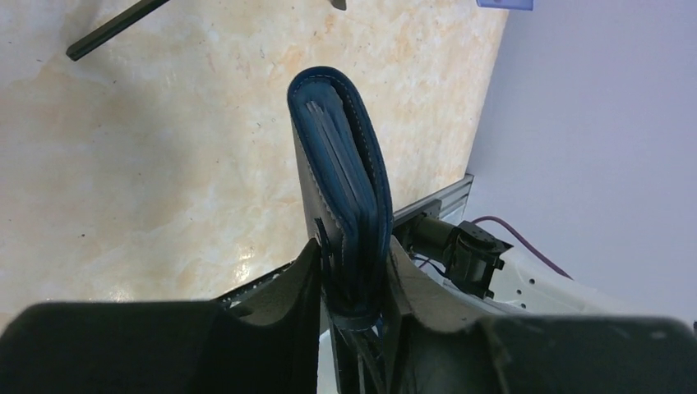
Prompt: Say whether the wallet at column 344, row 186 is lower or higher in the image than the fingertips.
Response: Higher

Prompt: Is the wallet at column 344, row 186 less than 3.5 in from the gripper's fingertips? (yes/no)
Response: Yes

